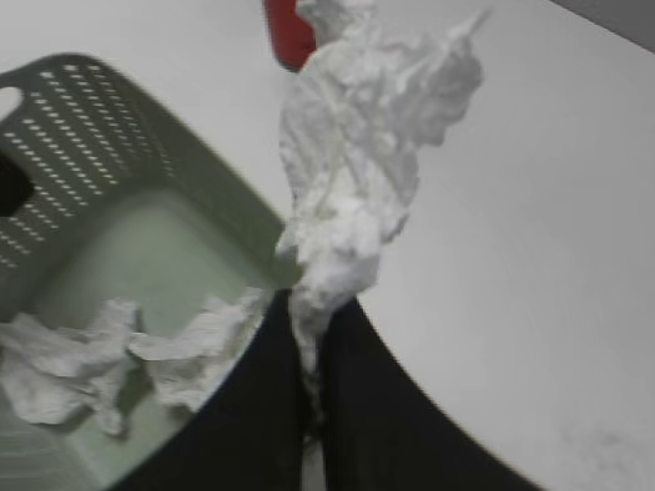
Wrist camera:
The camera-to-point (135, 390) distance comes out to 33.2 centimeters.
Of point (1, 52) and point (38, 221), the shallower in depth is point (38, 221).
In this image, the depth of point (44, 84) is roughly 29.3 centimeters.
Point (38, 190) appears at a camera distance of 32.7 centimeters.
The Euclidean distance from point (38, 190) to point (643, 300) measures 34.1 centimeters.
